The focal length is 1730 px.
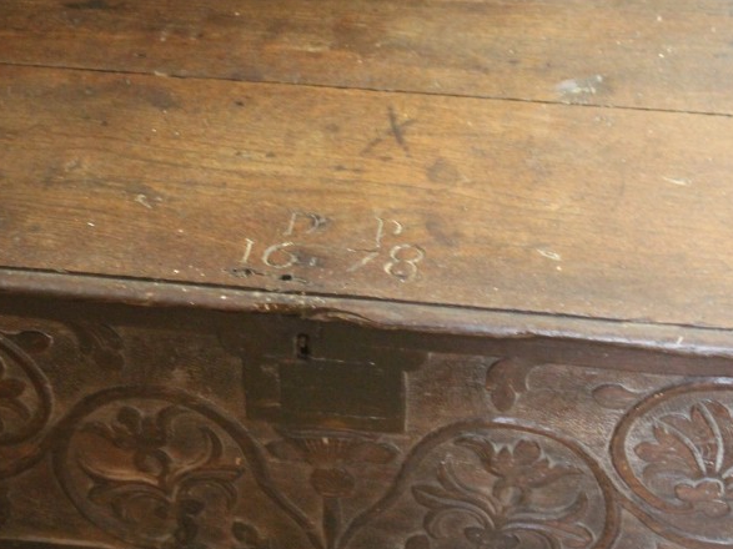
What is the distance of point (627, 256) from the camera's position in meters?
1.37

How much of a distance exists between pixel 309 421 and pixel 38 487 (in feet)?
0.89

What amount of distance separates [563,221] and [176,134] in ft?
1.14

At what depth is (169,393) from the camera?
4.72ft

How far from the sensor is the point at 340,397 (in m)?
1.41

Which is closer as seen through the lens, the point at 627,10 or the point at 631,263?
the point at 631,263

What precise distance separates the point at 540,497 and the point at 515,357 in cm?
15

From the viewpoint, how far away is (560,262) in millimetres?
1367

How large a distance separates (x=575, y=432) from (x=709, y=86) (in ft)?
1.12

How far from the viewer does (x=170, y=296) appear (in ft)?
4.45

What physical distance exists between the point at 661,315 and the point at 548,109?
0.27 meters

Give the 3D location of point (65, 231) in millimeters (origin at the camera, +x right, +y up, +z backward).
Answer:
(-245, 35, -1410)

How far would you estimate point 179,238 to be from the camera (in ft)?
4.59

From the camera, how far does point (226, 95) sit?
1.54m

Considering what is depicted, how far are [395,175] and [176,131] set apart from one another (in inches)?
7.8

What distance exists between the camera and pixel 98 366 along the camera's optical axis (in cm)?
143

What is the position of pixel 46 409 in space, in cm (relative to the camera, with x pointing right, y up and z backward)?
(-27, -12, -147)

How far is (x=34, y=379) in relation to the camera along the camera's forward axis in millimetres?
1448

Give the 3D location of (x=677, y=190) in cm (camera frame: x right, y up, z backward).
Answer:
(25, 7, -142)
